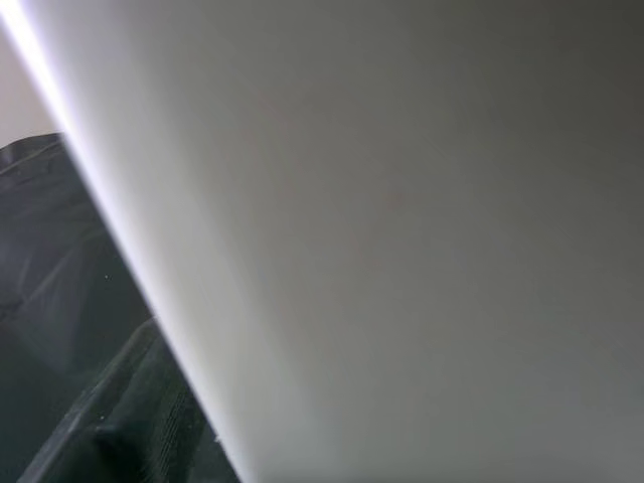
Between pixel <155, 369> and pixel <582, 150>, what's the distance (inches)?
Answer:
It comes to 2.5 inches.
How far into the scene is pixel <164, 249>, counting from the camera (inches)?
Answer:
Somewhere near 1.9 inches.
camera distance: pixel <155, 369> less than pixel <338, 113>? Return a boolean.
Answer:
false
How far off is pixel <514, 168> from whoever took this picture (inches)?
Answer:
About 1.9 inches.
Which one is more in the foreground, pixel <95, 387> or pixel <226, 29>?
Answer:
pixel <226, 29>
